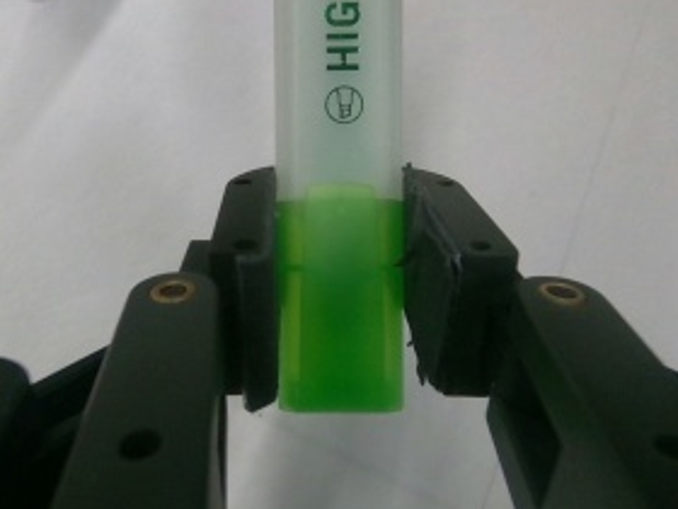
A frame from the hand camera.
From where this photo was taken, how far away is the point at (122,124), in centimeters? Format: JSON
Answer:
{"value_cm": 17.5}
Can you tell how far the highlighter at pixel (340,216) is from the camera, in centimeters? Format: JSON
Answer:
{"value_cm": 8.9}
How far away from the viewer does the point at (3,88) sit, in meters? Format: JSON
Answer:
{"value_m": 0.177}
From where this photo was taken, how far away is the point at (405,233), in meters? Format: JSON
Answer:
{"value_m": 0.094}
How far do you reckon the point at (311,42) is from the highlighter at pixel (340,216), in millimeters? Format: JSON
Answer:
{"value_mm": 30}
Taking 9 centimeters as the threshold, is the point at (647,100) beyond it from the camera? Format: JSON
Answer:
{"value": true}
